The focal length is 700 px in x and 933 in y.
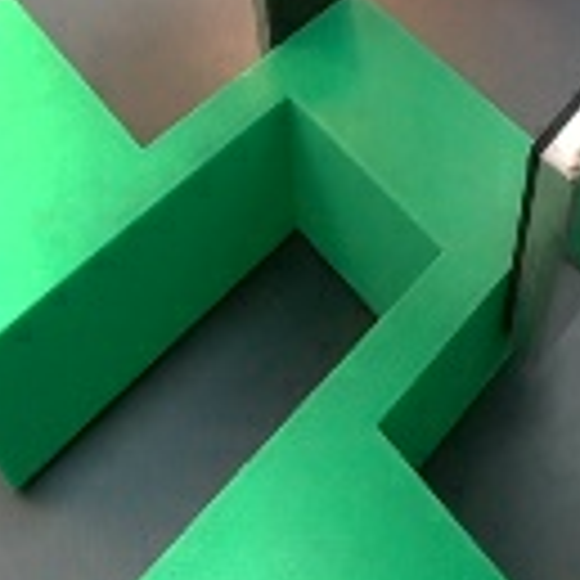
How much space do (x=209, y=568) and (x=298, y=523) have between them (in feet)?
0.049

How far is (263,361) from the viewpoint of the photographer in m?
0.150

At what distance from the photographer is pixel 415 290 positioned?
13.1 centimetres

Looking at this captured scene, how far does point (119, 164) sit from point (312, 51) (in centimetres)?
4.8

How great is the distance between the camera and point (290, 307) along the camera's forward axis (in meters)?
0.156

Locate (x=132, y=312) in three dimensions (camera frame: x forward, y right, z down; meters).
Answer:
(0.156, -0.033, 0.004)

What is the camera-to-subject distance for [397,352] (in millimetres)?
125

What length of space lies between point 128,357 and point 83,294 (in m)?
0.014

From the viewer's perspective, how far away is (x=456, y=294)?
130 millimetres

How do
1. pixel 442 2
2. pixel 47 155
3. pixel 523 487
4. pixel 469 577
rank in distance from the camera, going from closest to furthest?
pixel 469 577 → pixel 523 487 → pixel 47 155 → pixel 442 2

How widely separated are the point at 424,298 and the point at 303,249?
0.041 metres

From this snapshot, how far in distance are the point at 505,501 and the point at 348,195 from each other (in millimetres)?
61

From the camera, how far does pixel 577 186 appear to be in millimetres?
111

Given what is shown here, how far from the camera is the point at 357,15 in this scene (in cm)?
17.1

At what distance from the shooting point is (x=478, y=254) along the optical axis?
0.134 metres

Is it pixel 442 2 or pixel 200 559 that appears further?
pixel 442 2

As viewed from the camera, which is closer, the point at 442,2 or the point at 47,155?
the point at 47,155

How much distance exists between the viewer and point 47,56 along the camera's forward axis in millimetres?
170

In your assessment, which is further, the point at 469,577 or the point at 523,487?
the point at 523,487

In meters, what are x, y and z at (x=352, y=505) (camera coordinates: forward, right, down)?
(0.113, 0.010, 0.026)

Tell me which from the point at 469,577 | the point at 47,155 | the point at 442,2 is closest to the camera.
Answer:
the point at 469,577

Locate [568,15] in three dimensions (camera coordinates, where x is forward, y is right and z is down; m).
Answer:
(0.197, 0.080, -0.060)
